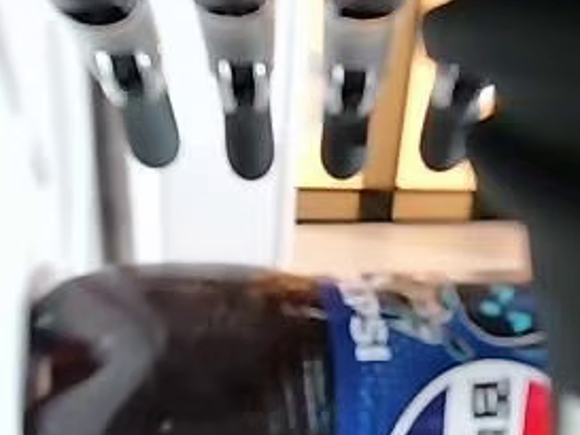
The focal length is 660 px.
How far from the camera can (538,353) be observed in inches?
5.90

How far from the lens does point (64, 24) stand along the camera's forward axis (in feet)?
0.426

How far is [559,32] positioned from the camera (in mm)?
59

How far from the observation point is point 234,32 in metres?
0.144

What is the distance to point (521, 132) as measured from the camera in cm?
6.6

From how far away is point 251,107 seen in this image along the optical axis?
16.7 cm

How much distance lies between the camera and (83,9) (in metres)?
0.120

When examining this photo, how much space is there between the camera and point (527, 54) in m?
0.061
